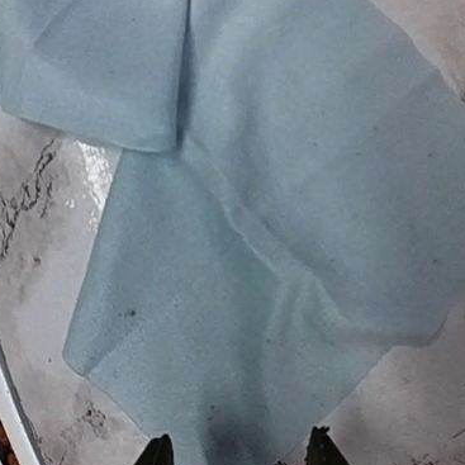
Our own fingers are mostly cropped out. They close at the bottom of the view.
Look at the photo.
In the plane perpendicular to the gripper's axis, the tool must move to align with the soft light-blue cleaning cloth at (57, 29) by 52mm to the left and 93mm up.
The approach-axis offset between the TCP and the soft light-blue cleaning cloth at (57, 29) is 65mm.
